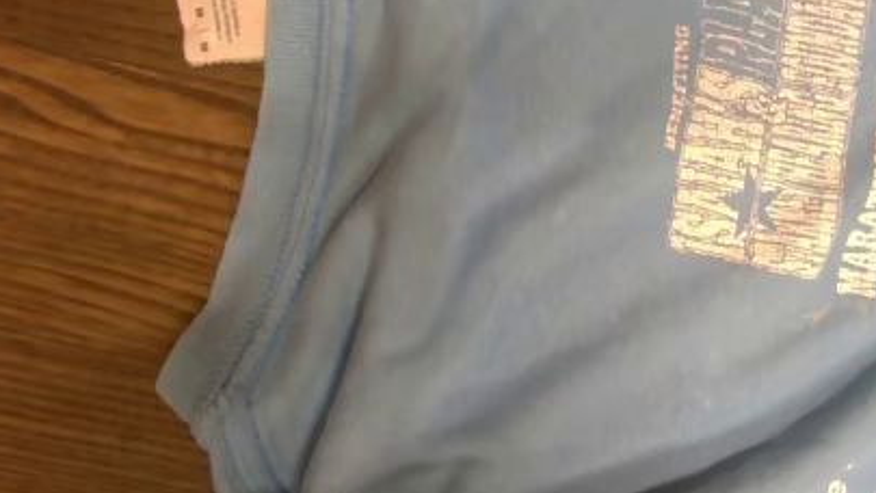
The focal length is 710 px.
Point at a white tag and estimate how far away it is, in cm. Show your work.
Pixel: (230, 40)
Opposite edges: (180, 11), (266, 7)
Size in pixels = √((266 − 180)² + (11 − 7)²) = 86 px
Physical size ≈ 2.2 cm
Distance = focal length × physical size / size in pixels = 710 × 2.2 / 86 = 18.2 cm
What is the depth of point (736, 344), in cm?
21.3
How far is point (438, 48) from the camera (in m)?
0.190
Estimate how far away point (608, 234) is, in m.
0.203
